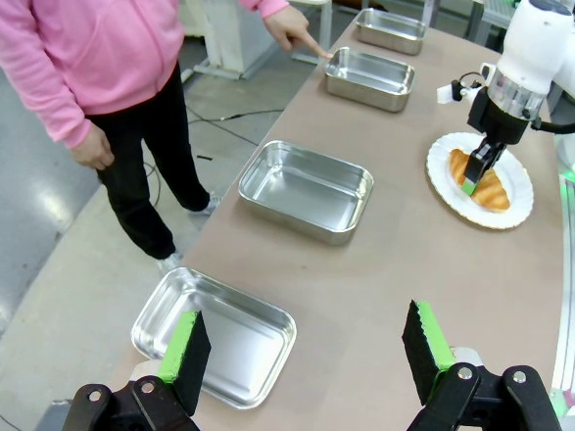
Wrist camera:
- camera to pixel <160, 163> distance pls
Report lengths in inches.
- ~48.3 in
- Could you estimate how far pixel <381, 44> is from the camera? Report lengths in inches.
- ~32.8 in
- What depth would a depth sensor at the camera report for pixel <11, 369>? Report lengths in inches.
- ~46.8 in
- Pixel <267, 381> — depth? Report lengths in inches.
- ~15.2 in
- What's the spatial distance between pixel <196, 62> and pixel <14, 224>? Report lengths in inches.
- ~65.2 in
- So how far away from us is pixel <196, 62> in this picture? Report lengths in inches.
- ~93.1 in
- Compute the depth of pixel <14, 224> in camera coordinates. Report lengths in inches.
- ~64.1 in
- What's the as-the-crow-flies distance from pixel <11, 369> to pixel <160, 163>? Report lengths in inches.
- ~48.6 in
